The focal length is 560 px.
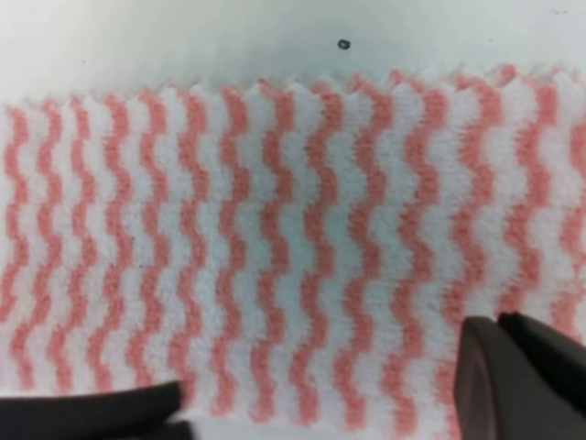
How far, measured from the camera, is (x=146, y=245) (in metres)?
0.189

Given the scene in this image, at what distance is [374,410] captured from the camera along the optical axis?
0.544ft

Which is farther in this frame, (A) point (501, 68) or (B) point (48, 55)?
(B) point (48, 55)

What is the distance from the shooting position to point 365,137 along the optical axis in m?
0.171

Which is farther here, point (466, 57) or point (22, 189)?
point (22, 189)

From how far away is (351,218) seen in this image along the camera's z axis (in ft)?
0.560

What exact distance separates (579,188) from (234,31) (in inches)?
4.57

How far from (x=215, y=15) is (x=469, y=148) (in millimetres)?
95

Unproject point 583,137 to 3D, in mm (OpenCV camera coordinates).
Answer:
(81, -27, 152)

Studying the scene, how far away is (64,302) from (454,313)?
131 mm

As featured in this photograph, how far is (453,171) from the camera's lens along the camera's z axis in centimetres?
16.3

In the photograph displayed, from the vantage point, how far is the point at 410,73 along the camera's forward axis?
0.554 feet

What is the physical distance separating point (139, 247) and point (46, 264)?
0.038 m

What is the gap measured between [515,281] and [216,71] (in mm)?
115

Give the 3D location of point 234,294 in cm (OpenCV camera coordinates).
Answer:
(-1.6, 1.9, 18.0)

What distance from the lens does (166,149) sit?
0.189m

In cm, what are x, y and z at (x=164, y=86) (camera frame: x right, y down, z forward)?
(-4.1, -5.1, 19.3)

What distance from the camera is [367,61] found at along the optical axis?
0.173 m

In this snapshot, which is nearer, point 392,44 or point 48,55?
point 392,44

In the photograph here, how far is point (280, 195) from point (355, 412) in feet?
0.231

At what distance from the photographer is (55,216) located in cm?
20.1
